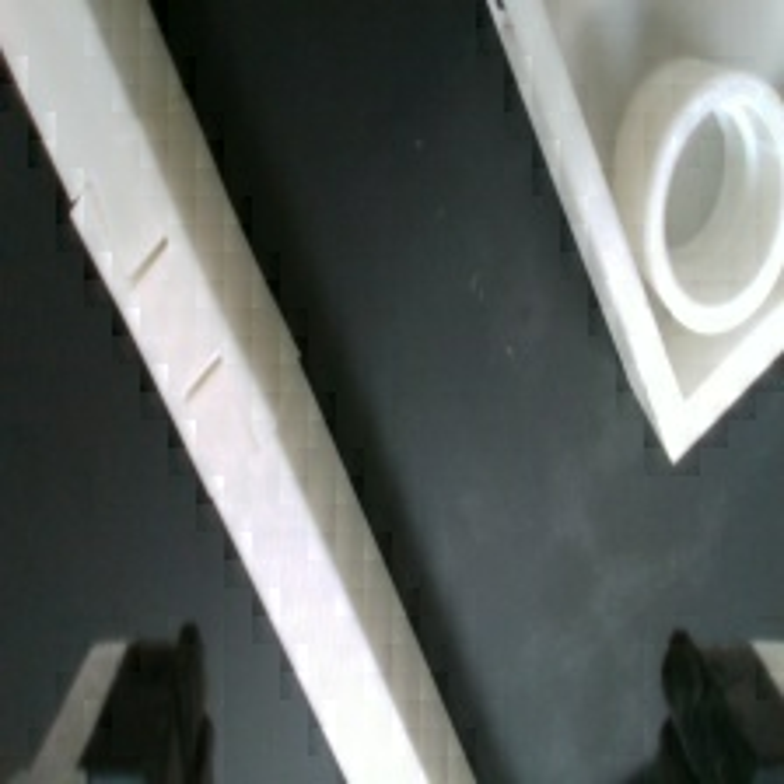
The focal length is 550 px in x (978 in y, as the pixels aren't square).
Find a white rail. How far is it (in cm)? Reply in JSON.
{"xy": [218, 404], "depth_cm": 13.6}
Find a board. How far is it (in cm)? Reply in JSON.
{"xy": [264, 428], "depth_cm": 13.8}
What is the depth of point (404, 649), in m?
0.169
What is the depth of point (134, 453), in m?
0.172
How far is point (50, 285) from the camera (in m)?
0.162
